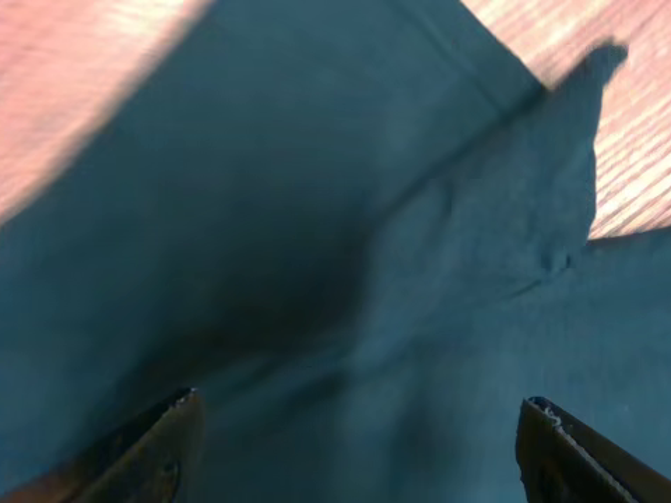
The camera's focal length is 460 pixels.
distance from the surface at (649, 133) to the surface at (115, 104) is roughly 19.3 centimetres
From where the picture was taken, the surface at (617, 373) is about 16.1 centimetres away.
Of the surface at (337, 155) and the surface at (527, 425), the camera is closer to the surface at (527, 425).
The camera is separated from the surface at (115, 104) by 16.0 centimetres.
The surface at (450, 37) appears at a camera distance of 16.1 centimetres.
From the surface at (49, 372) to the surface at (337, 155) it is 12.2 centimetres.
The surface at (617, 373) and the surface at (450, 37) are 13.8 centimetres apart.
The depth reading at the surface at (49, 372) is 15.7 centimetres.
